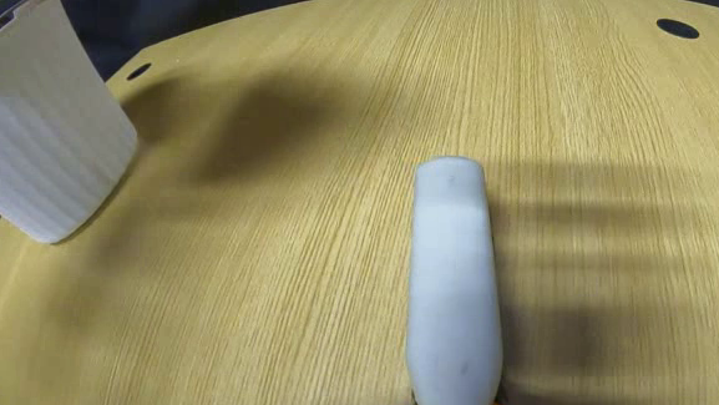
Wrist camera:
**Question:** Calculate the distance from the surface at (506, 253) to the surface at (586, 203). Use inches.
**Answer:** 2.2

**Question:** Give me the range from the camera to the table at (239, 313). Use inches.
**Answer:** 7.9

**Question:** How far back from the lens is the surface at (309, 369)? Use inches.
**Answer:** 6.7

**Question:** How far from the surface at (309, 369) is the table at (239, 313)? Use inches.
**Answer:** 2.2

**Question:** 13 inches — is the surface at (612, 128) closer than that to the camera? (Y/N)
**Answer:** Y

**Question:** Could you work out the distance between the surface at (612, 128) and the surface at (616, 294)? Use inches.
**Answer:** 5.1

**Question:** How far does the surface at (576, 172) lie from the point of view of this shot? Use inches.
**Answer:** 7.8

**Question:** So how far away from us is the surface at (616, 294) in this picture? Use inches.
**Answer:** 5.9

